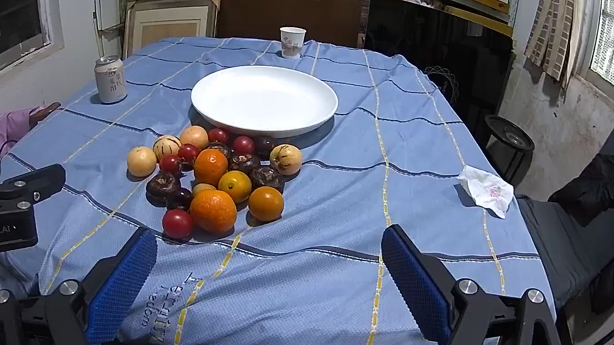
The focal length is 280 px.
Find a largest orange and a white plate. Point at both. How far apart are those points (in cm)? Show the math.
Largest orange: at (212, 210), depth ≈ 26.1 cm
White plate: at (245, 99), depth ≈ 51.7 cm
Offset across the image ≈ 15.2 cm
Depth offset = 51.7 - 26.1 = 25.6 cm
Straight-line distance = sqrt(offset across the image^2 + depth offset^2) = sqrt(15.2^2 + 25.6^2) = 29.8 cm
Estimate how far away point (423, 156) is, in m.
0.41
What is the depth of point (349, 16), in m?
1.41
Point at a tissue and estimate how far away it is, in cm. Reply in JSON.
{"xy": [492, 193], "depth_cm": 30.5}
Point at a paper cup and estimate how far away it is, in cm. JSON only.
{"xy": [292, 36], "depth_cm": 72.0}
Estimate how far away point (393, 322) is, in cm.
19.1
